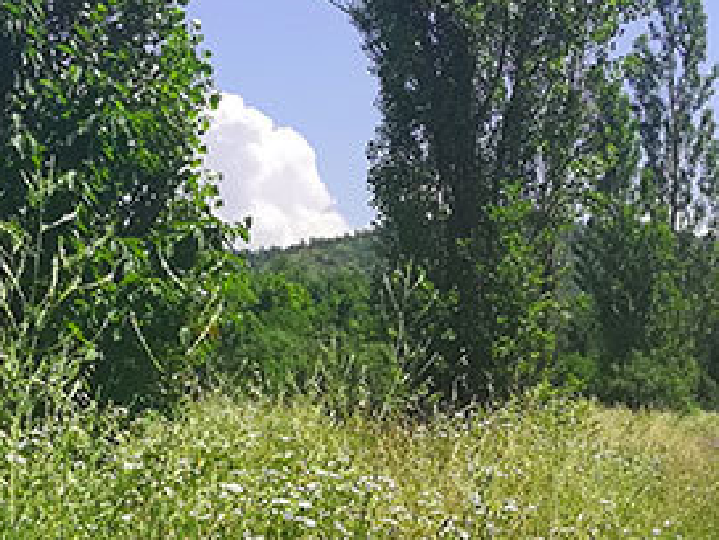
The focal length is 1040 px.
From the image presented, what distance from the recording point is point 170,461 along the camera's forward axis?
3891mm

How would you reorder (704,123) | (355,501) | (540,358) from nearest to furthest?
1. (355,501)
2. (540,358)
3. (704,123)

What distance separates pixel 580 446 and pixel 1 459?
269 inches

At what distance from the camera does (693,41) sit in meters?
34.0

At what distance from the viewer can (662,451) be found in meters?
13.8

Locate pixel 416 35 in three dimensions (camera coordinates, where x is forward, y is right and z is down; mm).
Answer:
(12645, 715, -2659)

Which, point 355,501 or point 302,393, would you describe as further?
point 302,393

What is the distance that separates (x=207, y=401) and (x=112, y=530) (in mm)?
3150

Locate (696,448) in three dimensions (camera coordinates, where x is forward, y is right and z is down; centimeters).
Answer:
(1839, 621, 326)

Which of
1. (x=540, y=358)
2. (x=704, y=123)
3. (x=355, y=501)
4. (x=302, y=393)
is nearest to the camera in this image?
(x=355, y=501)

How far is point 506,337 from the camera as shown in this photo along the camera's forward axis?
12531 millimetres

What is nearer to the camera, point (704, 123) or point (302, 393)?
point (302, 393)

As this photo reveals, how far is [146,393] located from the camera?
22.7ft

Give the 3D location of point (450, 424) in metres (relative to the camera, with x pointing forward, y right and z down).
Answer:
(8.94, 0.80, 1.35)

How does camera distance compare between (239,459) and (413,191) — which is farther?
(413,191)

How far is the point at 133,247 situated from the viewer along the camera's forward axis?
6.61m

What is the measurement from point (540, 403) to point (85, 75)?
698 cm

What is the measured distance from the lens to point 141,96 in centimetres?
701

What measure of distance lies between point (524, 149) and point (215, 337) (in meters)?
7.98

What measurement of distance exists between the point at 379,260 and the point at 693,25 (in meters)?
23.8

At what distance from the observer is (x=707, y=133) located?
33867 millimetres

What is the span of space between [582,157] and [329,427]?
8.84m

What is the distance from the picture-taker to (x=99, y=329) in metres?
5.95
